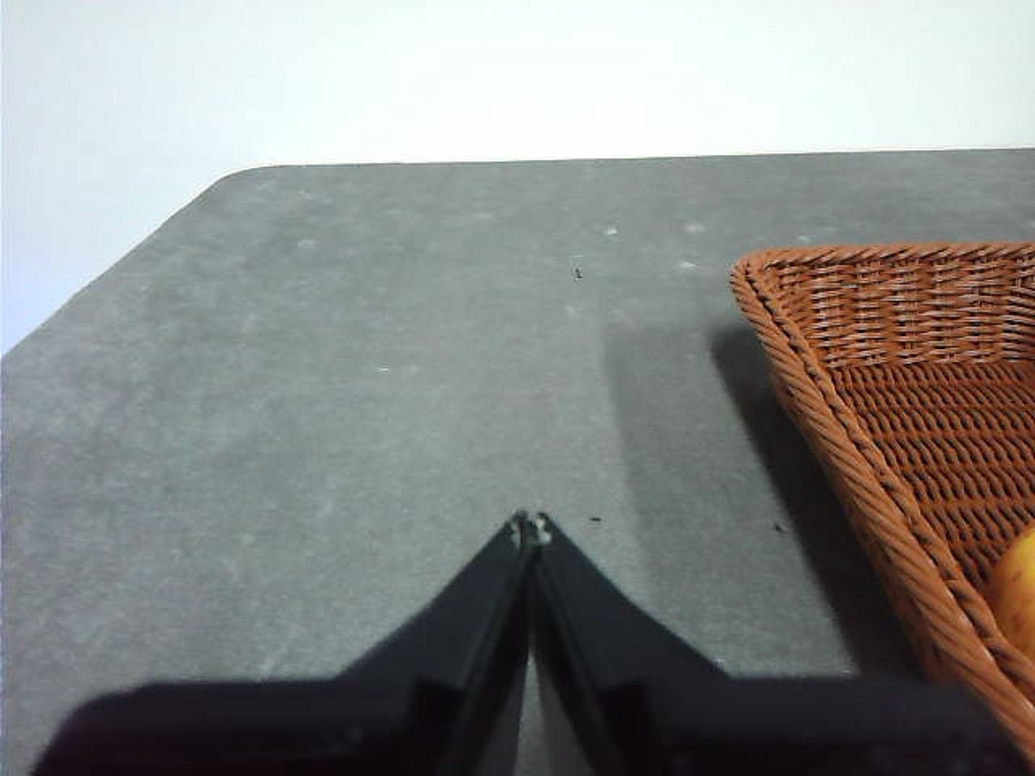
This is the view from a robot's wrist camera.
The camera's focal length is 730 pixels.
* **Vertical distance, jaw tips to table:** 12.0 centimetres.
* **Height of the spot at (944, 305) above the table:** 3.6 centimetres.
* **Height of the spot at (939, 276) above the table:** 5.0 centimetres.
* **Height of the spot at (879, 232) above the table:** 0.0 centimetres.
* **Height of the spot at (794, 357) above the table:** 6.4 centimetres.
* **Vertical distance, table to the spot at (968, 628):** 6.3 centimetres.
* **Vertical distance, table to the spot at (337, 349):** 0.0 centimetres.
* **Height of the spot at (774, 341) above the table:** 6.2 centimetres.
